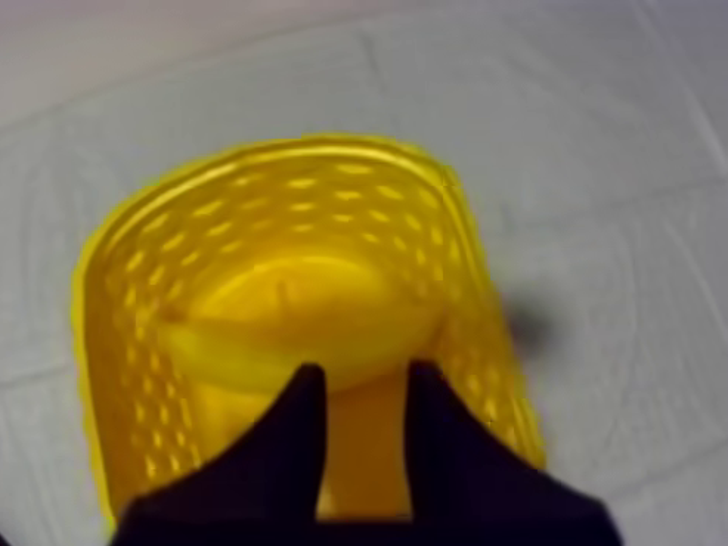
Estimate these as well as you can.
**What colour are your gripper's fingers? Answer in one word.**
Black

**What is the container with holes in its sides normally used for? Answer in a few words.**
Holding or carrying small items

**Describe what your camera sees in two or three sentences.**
A yellow plastic basket with perforated sides sits on a pale, creased surface, and a yellow, banana-shaped object lies inside it. The two dark fingers of my gripper reach in from the bottom of the view, over the basket. The picture is rather blurry.

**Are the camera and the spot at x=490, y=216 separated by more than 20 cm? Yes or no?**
Yes

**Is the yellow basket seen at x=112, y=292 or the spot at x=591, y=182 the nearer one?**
That's the yellow basket seen at x=112, y=292.

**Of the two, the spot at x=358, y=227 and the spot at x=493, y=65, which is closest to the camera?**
The spot at x=358, y=227 is closer.

